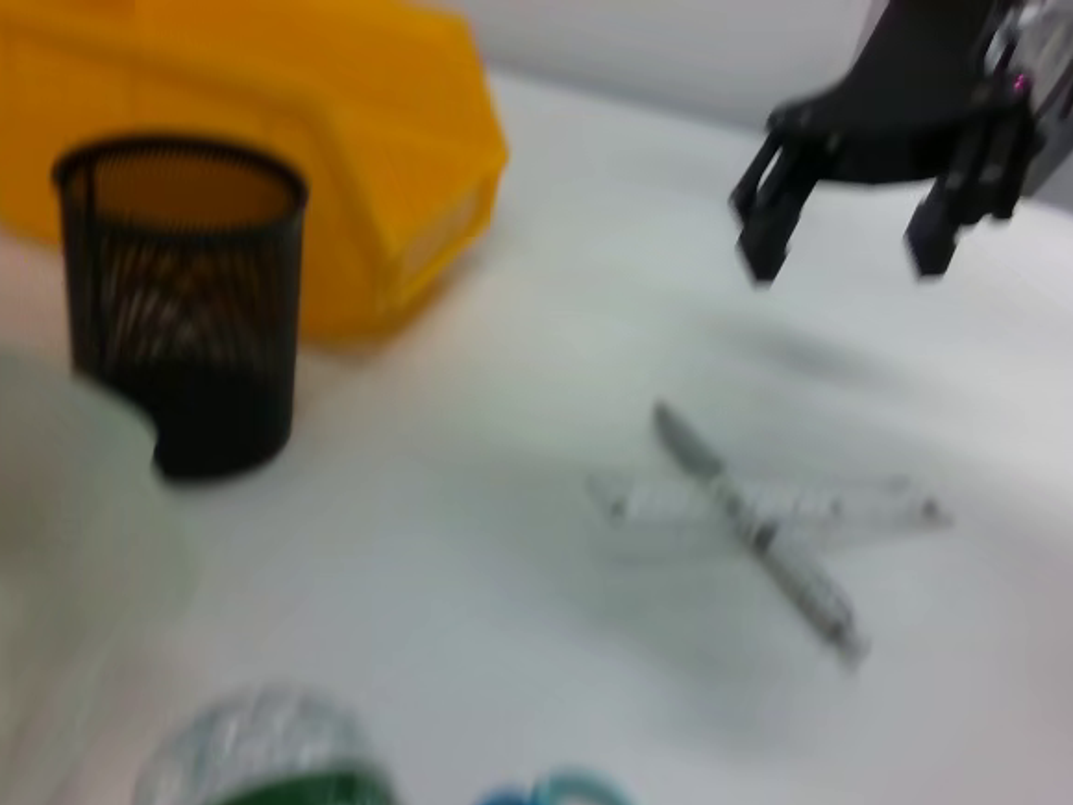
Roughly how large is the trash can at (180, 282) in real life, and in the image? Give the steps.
Real size ≈ 12.3 cm
Opposite edges: (180, 137), (180, 478)
Size in the image = 478 − 137 = 341 px
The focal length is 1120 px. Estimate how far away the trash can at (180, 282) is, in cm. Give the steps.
Depth = focal length × real size ÷ size in the image = 1120 × 12.3 ÷ 341 = 40.4 cm
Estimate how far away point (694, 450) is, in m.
0.461
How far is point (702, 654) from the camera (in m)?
0.375
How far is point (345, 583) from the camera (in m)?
0.376
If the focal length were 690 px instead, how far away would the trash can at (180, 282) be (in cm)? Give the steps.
Depth = focal length × real size ÷ size in the image = 690 × 12.3 ÷ 341 = 24.9 cm
